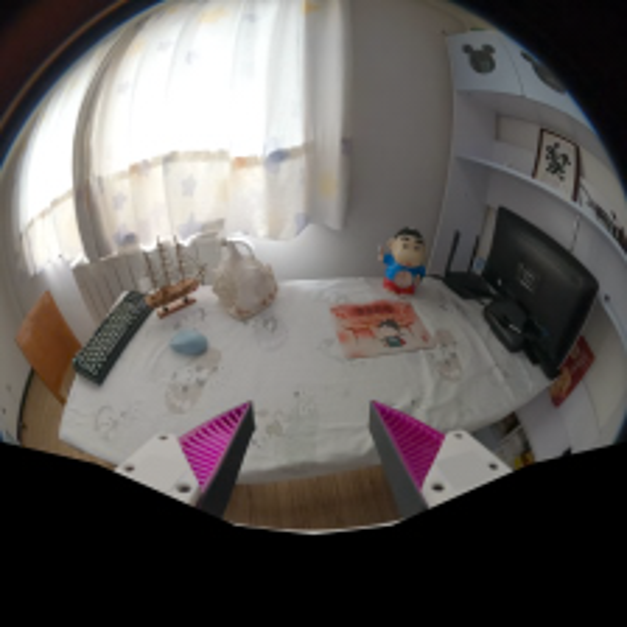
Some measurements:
Question: Which is the closer of the two, the white table at (295,379) or the surface at (317,130)?
Answer: the white table at (295,379)

Question: Which is nearest the camera out of the surface at (306,407) and the surface at (326,449)?
Answer: the surface at (326,449)

Question: How far is the white table at (295,379) to the surface at (393,228)?
Answer: approximately 30.7 inches

